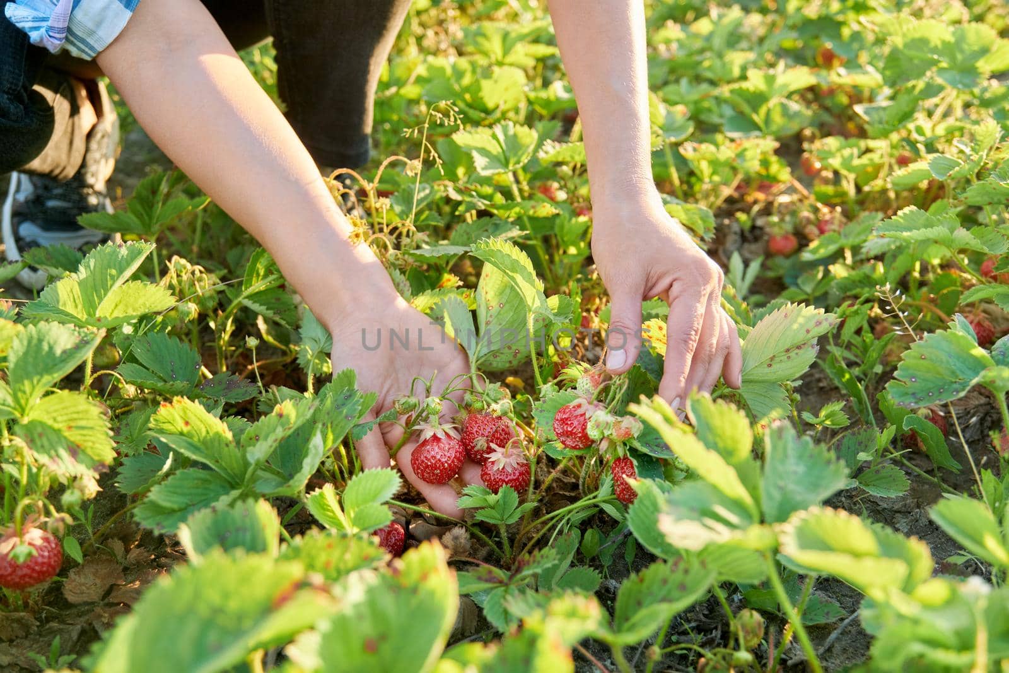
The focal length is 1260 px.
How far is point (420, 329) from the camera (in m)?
0.743
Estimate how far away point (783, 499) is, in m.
0.527
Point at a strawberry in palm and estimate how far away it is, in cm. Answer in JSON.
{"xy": [438, 454], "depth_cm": 66.6}
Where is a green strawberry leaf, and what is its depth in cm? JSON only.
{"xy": [854, 552], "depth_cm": 49.9}
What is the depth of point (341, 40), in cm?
91.2
